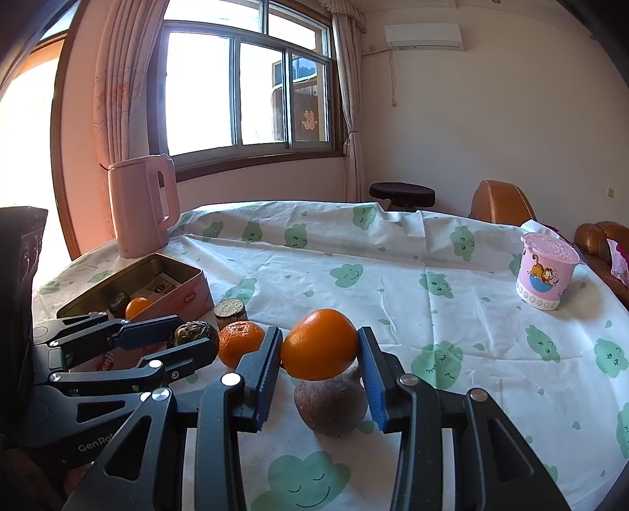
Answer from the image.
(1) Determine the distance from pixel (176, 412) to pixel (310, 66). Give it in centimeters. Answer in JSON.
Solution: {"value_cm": 252.4}
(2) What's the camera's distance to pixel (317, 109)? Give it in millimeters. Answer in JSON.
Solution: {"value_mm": 1946}
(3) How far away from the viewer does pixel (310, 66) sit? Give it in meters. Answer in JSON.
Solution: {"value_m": 1.652}
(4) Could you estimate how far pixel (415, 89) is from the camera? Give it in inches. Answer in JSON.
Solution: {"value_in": 68.9}
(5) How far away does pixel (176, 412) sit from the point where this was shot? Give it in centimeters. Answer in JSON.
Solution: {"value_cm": 6.0}
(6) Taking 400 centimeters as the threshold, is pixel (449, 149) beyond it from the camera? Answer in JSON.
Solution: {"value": false}
